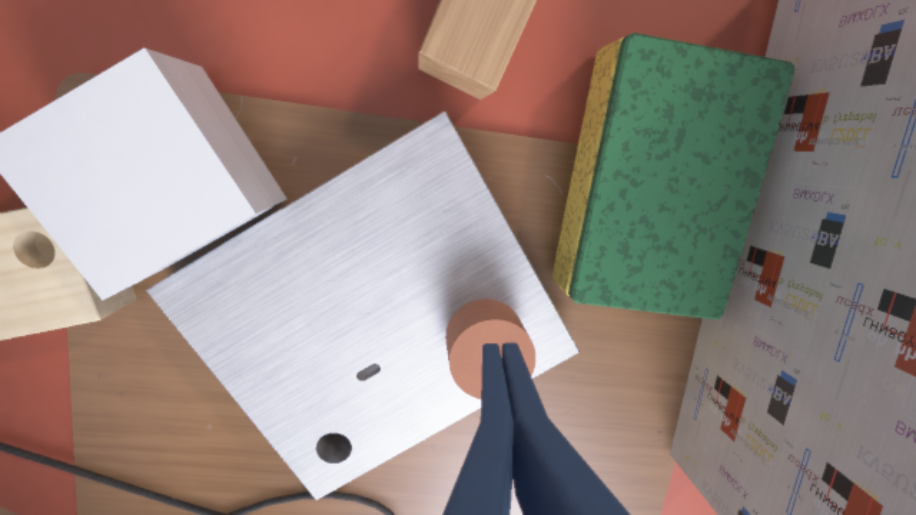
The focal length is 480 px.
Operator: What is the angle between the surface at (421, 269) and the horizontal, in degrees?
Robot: 0 degrees
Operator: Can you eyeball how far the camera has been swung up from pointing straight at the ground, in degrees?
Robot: 15 degrees
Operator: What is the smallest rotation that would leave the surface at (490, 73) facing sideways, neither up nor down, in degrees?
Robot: 90 degrees
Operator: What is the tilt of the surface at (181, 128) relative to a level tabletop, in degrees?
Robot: 0 degrees
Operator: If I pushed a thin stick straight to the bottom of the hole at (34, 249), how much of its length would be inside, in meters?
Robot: 0.01 m
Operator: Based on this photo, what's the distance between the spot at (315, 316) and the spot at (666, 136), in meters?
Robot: 0.15 m
